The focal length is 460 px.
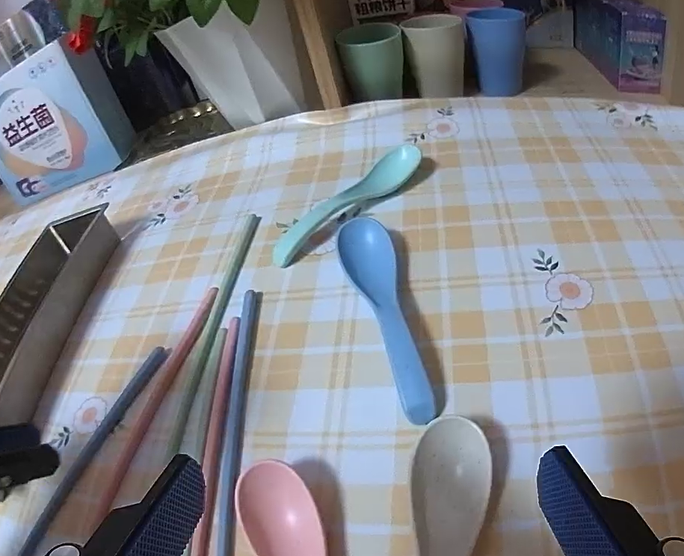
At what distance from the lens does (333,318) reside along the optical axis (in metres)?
0.282

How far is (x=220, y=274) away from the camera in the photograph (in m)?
0.341

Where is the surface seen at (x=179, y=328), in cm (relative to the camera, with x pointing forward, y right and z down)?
(31.1, -11.5, 3.3)

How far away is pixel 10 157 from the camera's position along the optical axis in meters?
0.630

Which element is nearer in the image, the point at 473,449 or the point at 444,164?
the point at 473,449

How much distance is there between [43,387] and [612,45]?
714 millimetres

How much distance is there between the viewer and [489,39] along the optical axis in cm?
45.8

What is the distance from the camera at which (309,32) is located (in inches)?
16.21

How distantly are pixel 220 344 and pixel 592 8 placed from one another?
633 millimetres

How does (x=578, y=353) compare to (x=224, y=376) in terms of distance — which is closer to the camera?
(x=578, y=353)

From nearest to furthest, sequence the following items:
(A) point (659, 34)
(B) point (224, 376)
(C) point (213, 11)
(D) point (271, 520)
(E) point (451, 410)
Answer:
(D) point (271, 520) < (E) point (451, 410) < (B) point (224, 376) < (C) point (213, 11) < (A) point (659, 34)

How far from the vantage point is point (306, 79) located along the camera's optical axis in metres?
0.496

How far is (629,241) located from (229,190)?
1.133 feet

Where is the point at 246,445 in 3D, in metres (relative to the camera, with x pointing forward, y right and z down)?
(0.231, -0.052, 0.088)

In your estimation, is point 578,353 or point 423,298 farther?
point 423,298

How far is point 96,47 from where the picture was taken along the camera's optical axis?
589 millimetres

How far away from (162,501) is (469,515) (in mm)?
142

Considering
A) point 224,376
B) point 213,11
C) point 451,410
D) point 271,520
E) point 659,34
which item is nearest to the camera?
point 271,520

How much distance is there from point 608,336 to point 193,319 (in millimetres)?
262

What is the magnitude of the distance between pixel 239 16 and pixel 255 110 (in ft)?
0.520

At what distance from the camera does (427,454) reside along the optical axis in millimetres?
198

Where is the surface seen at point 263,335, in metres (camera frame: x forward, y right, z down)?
(0.285, -0.049, 0.036)

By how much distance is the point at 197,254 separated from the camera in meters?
0.368
